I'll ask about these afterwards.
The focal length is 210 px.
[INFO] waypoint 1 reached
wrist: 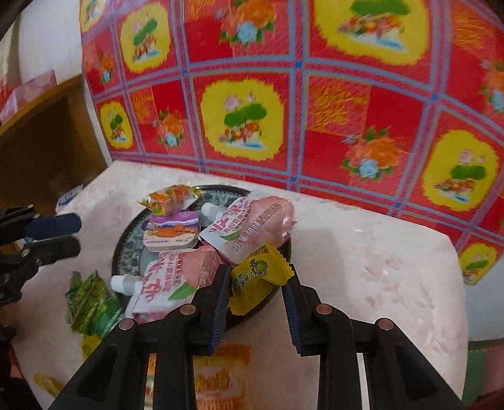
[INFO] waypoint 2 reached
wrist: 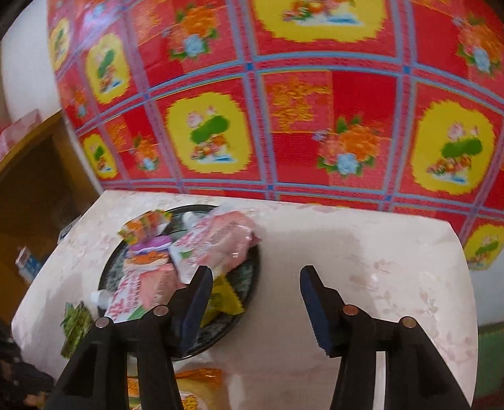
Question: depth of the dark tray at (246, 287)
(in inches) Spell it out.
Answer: Six inches

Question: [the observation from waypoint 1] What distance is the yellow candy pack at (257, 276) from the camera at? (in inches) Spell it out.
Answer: Four inches

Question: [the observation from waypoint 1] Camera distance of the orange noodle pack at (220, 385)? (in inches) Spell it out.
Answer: Four inches

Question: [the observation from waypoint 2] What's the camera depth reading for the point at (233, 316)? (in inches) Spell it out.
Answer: Five inches

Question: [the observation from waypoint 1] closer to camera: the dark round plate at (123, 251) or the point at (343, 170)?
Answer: The dark round plate at (123, 251)

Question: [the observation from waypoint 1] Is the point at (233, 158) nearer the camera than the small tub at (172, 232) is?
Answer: No

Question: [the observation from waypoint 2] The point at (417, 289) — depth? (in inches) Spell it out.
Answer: Five inches

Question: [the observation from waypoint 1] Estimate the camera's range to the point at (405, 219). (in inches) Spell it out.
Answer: Nine inches

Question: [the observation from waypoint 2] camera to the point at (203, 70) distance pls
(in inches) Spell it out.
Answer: Seven inches

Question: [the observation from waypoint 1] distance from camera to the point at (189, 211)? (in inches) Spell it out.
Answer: Eight inches

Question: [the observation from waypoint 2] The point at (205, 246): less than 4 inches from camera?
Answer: No

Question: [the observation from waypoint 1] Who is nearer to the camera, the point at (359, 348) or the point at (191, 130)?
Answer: The point at (359, 348)

